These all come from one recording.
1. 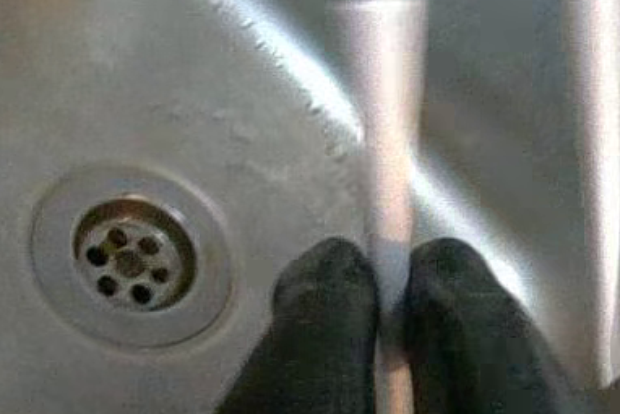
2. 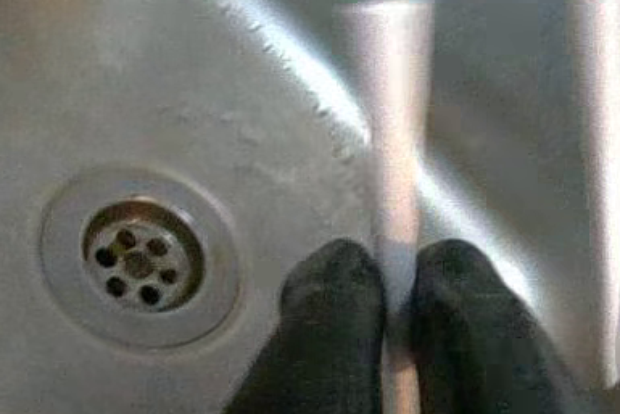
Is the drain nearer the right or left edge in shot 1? left
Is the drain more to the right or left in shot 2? left
